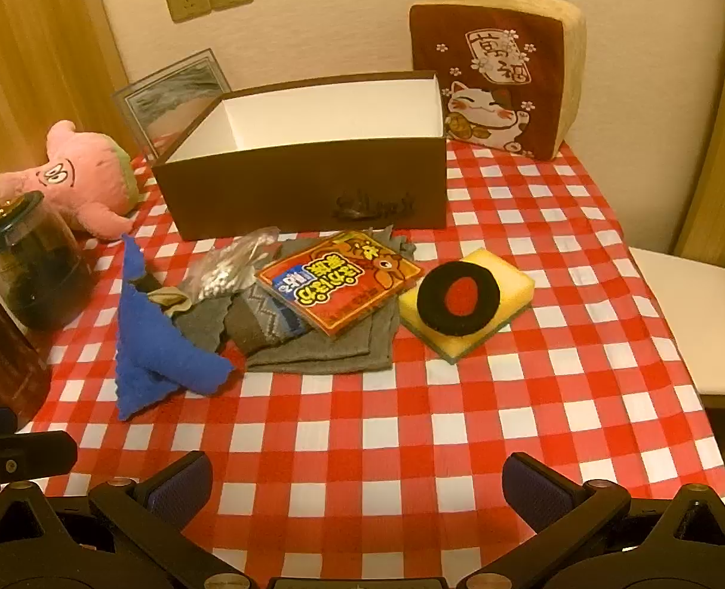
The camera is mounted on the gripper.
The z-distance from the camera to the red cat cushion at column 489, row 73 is 0.56 m.
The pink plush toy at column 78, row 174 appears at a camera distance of 0.53 m.
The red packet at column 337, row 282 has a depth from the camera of 0.42 m.
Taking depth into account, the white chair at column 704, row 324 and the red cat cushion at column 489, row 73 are 0.68 m apart.
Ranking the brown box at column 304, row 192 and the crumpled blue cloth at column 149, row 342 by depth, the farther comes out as the brown box.
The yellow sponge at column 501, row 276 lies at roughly 0.40 m from the camera.
